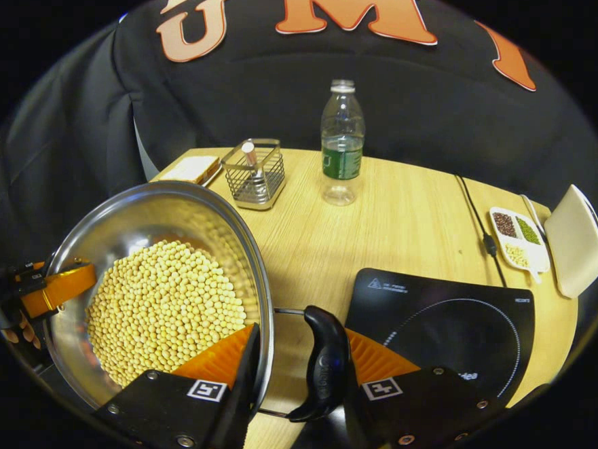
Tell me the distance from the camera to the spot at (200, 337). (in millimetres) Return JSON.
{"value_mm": 152}

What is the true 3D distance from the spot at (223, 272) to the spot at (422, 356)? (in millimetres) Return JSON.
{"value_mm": 233}

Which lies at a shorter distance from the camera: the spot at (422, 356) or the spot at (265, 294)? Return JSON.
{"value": "spot at (265, 294)"}

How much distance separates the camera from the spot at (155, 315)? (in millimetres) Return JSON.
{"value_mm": 160}

